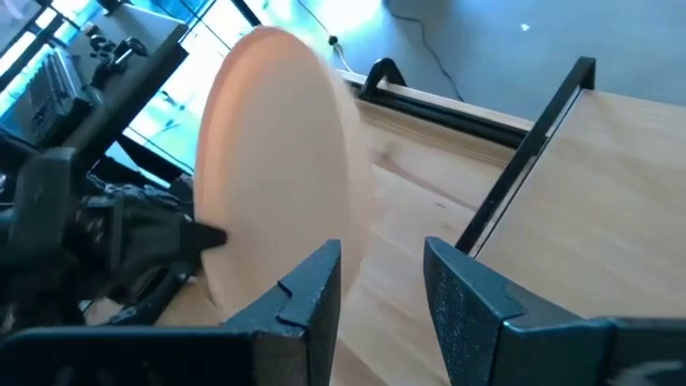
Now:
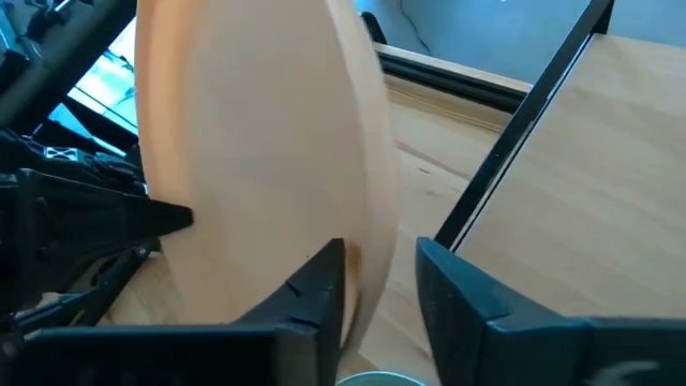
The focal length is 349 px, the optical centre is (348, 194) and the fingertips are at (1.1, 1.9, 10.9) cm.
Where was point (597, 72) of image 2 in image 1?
[586, 124]
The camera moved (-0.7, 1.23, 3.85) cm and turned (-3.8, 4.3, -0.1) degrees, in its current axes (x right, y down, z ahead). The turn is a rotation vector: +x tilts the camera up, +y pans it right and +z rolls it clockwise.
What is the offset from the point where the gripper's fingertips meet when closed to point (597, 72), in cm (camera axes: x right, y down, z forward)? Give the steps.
In image 1: (586, 124)
Lens distortion: small
With the camera's turn undone = (586, 124) rotated by (3.8, -4.3, 0.1) degrees = (553, 104)
Parallax in x = 553 - 597 = -44 px
Pixels from centre = 553 - 348 = 205 px
Depth = (focal length * move right - pixels from centre * move ahead) / parallax = (349 * (-0.7) - 205 * 3.85) / (-44) = (-244.3 - 789.25) / (-44) = -1033.55 / (-44) = 23.5 cm
Right of the camera ~ 17.0 cm
Down from the camera ~ -8.3 cm
Offset = (right, down, depth) - fingertips = (17.0, -8.3, 23.5) - (1.1, 1.9, 10.9) = (15.9, -10.2, 12.6) cm
If I closed now, would that point be between the fingertips? no
